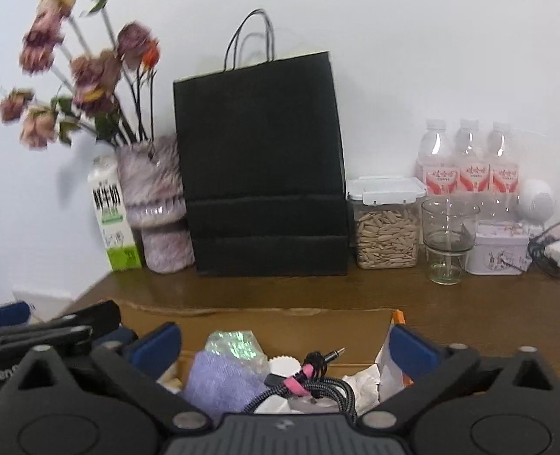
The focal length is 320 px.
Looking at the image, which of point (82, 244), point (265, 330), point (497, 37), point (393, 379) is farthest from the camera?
point (82, 244)

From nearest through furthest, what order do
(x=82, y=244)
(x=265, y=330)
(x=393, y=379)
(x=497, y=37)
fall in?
(x=393, y=379) → (x=265, y=330) → (x=497, y=37) → (x=82, y=244)

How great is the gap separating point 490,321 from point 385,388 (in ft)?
0.638

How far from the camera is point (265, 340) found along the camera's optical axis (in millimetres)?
316

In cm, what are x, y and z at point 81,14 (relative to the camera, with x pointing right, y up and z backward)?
(-47.7, 52.5, -53.9)

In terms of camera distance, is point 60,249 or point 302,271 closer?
point 302,271

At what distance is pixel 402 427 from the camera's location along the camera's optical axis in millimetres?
51

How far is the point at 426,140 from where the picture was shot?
0.490m

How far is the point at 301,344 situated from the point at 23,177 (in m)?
0.964

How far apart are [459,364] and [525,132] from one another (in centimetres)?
59.6

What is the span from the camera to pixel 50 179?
0.724 meters

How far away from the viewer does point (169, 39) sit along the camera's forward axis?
53.5 centimetres

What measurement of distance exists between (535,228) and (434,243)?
235 mm

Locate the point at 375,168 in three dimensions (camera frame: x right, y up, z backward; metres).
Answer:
(0.168, 0.106, -0.550)

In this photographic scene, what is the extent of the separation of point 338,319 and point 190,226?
33.4 cm

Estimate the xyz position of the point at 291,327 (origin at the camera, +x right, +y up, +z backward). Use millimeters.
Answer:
(11, -96, -301)

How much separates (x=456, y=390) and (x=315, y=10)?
58.5 centimetres

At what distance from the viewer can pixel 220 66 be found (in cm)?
53.7

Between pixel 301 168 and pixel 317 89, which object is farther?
pixel 301 168

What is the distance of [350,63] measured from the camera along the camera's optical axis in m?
0.494

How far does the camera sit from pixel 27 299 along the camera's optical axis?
0.942 meters

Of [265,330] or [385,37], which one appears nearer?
[265,330]

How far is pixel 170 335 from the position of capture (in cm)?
11.4
